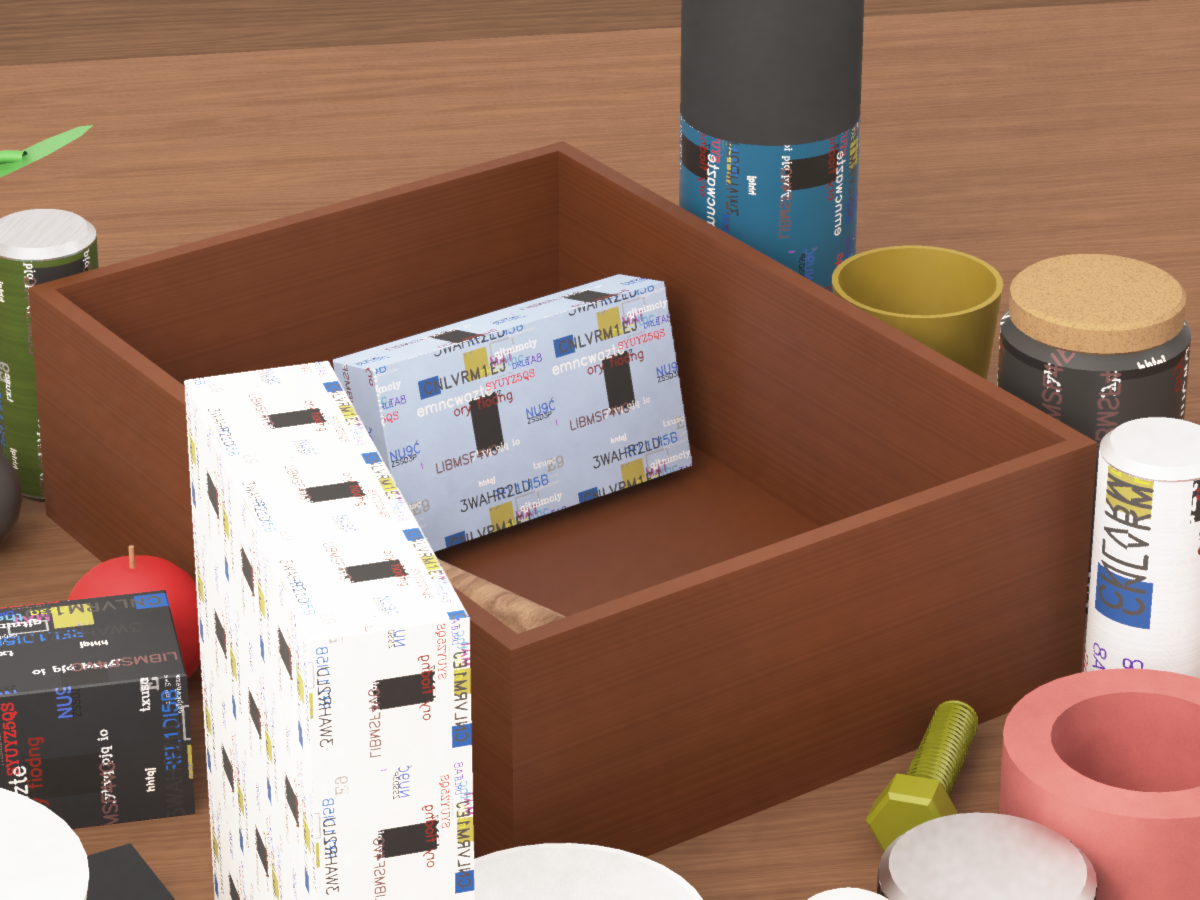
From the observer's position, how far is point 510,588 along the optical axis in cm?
170.9

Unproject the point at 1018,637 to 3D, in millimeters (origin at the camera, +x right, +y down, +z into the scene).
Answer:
(180, 81, 1604)

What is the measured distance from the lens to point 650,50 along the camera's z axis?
230.7 cm

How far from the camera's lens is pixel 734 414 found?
5.890 feet

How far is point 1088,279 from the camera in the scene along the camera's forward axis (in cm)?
166.8

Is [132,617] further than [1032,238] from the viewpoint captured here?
No

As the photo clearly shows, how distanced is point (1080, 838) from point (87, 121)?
950 mm

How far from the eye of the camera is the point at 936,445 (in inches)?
65.57

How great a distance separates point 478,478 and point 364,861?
1.714 ft

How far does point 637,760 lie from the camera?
4.907ft

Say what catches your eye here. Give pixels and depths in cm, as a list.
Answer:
- bolt [926,776]: 152.8 cm
- box [525,407]: 173.6 cm

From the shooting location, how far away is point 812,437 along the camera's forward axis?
5.726 feet

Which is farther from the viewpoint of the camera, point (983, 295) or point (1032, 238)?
point (1032, 238)

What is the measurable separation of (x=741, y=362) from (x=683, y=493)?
0.069 meters

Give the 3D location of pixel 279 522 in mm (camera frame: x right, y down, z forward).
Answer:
(-107, 24, 1243)

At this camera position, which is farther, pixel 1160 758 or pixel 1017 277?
pixel 1017 277

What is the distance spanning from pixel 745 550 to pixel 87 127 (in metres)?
0.667

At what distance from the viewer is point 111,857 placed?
1.476 m
